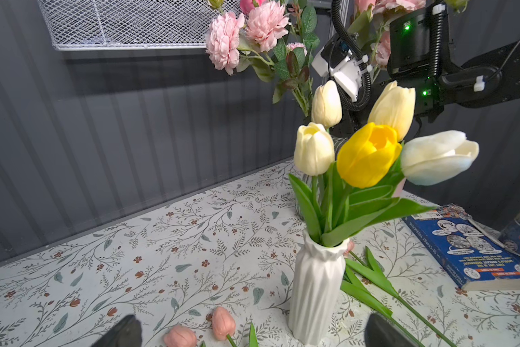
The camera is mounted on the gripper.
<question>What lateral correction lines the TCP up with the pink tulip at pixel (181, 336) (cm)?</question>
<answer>left: 9.7</answer>
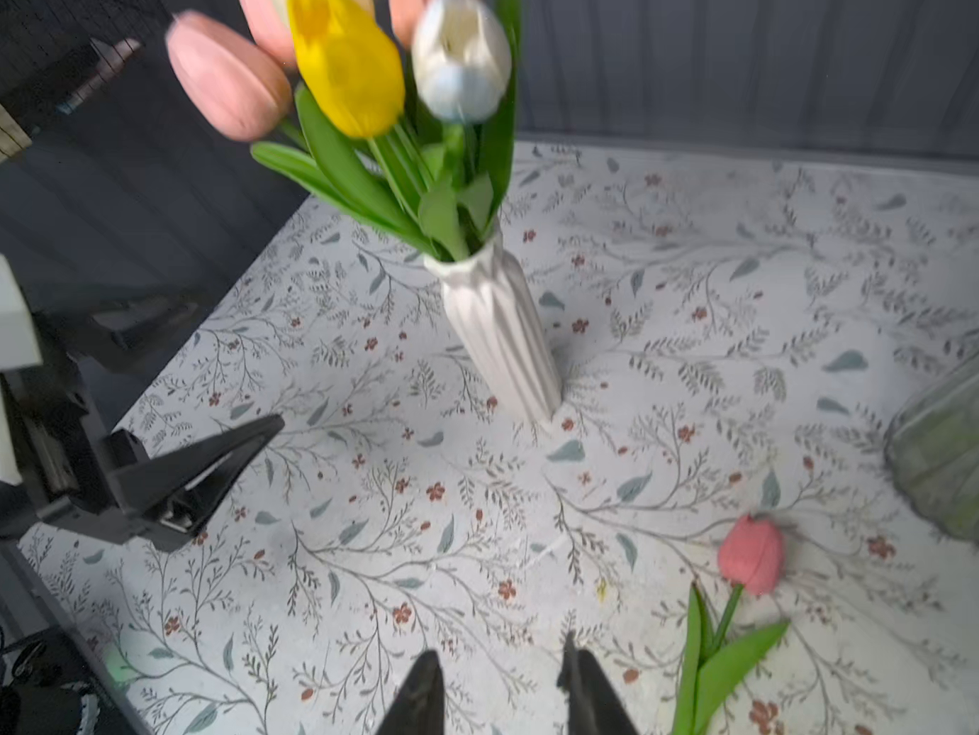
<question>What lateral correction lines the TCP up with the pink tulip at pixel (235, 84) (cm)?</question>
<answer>left: 11.0</answer>
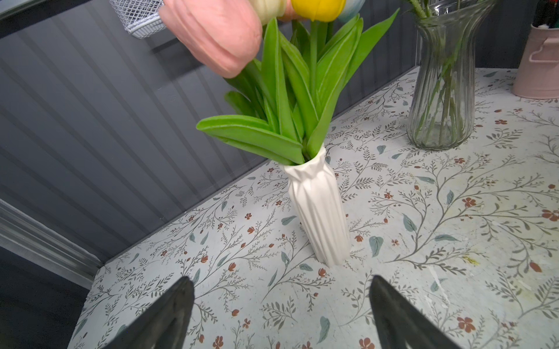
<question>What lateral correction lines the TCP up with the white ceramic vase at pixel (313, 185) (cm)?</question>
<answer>right: 3.6</answer>
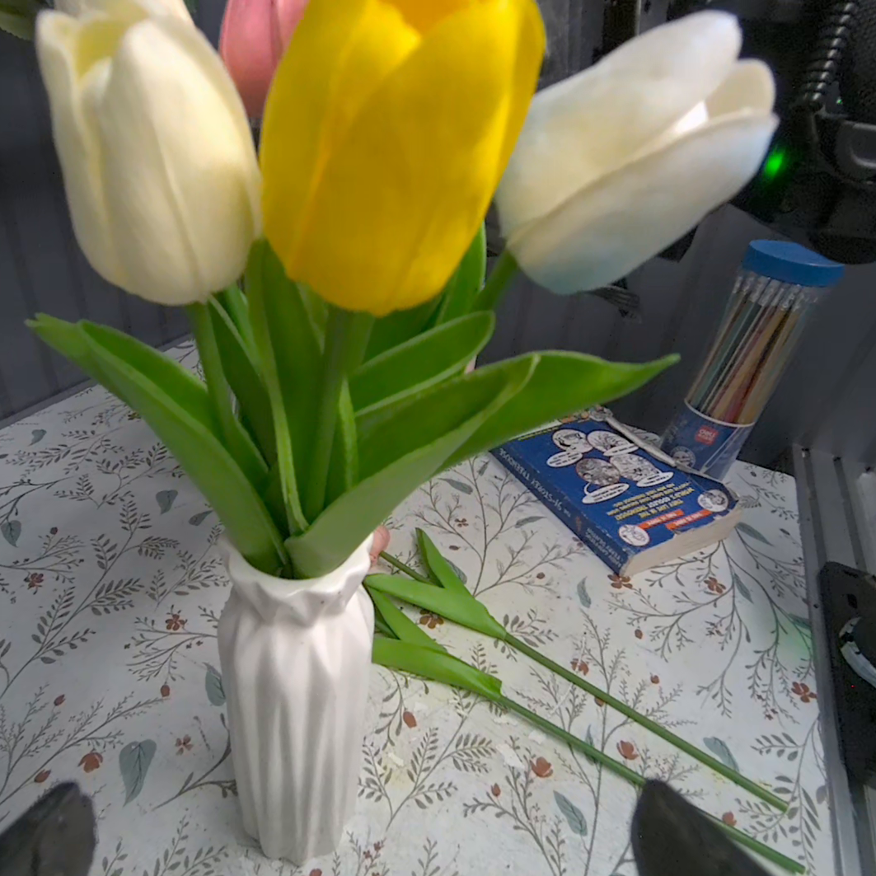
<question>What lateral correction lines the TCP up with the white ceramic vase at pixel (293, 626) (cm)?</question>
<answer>left: 2.1</answer>
